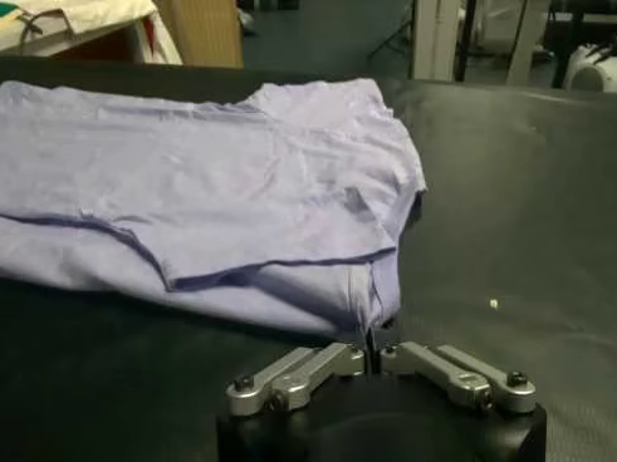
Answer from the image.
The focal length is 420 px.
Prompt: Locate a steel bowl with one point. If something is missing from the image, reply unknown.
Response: unknown

Prompt: Any shirt in view? Reply YES or NO.
Response: YES

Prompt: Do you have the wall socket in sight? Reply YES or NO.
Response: NO

